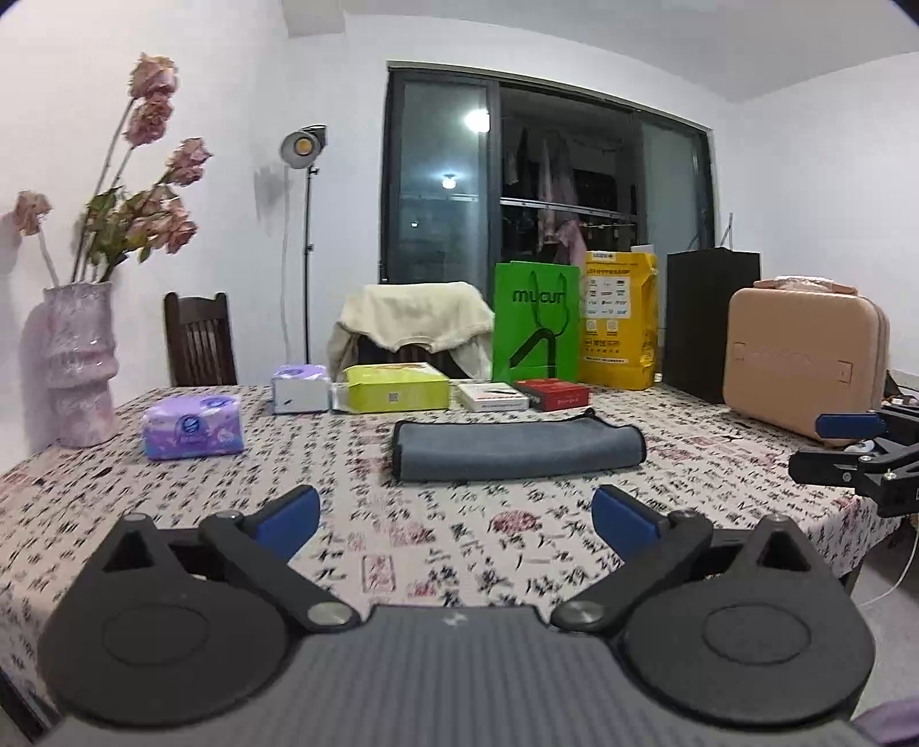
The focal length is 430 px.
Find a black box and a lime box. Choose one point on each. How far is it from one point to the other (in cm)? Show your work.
Black box: at (713, 322), depth ~ 79.0 cm
Lime box: at (397, 388), depth ~ 71.9 cm
Offset in the image plane ~ 65.8 cm
Depth offset = 79.0 - 71.9 = 7.1 cm
Straight-line distance = sqrt(offset in the image plane**2 + depth offset**2) = sqrt(65.8**2 + 7.1**2) = 66.2 cm
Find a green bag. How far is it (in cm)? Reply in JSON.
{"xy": [537, 322], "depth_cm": 88.6}
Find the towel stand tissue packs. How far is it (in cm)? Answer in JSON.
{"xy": [193, 428], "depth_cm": 45.9}
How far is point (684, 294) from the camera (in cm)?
89.4
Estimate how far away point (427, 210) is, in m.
2.309
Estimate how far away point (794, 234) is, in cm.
225.9
